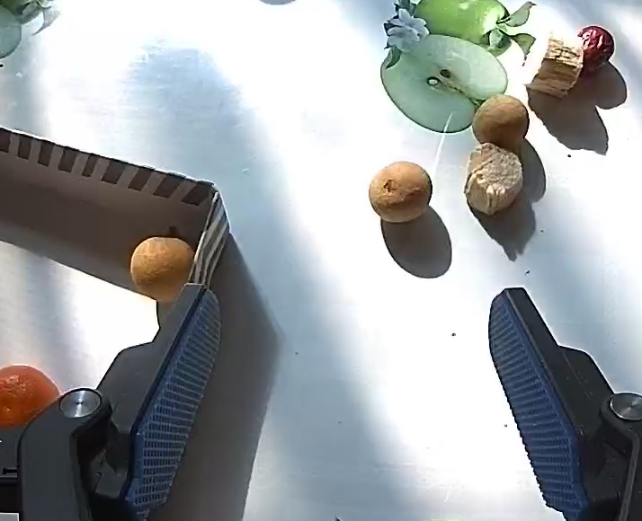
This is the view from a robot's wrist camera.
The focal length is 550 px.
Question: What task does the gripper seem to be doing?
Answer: Sorting small items into a box

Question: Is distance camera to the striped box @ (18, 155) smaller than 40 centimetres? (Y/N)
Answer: Y

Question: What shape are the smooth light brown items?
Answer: Round, like small balls

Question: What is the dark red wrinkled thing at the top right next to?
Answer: It is next to a pale, rough-textured chunk.

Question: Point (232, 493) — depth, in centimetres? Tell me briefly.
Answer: It's 19.5 centimetres away.

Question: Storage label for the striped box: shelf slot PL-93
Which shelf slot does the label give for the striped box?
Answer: PL-93

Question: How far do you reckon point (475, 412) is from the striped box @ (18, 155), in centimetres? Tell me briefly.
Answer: Around 21.7 centimetres, point to point.

